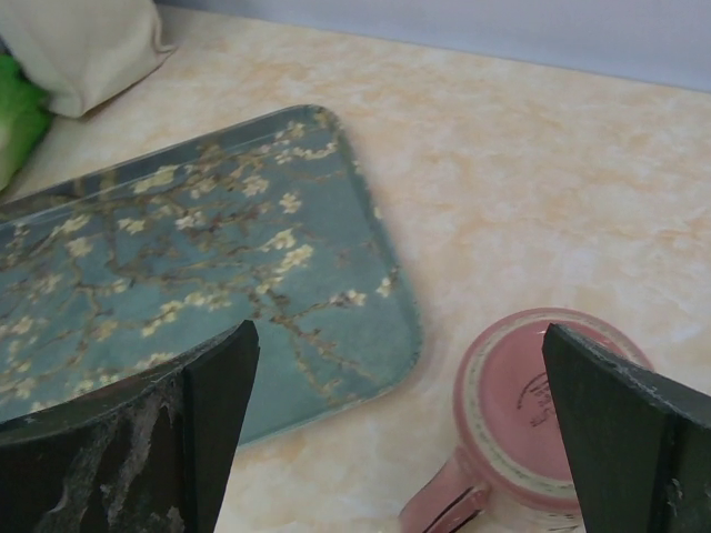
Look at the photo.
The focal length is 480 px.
To reach the pink cup, the hand has to go right.
The tray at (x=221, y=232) is located 31 centimeters from the end effector's fingertips.
